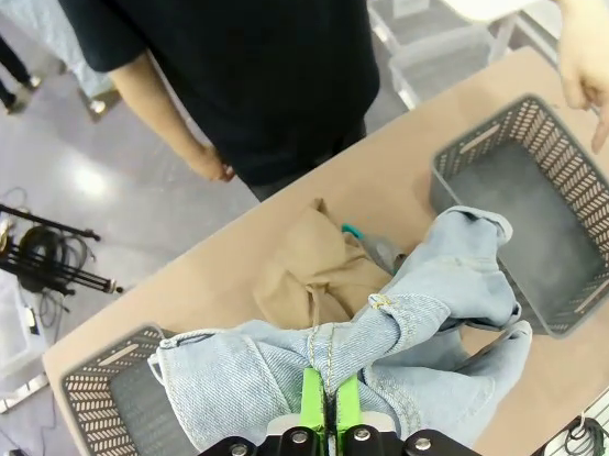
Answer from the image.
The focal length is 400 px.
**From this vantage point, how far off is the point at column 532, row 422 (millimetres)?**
Approximately 494 millimetres.

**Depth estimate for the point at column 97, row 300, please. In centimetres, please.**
Close to 164.1 centimetres.

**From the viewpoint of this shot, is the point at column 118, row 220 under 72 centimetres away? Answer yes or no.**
no

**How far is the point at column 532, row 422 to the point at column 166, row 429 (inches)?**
~23.4 inches

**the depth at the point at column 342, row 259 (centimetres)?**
Roughly 52.4 centimetres.

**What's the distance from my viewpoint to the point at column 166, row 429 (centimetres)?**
I'd estimate 58.5 centimetres.

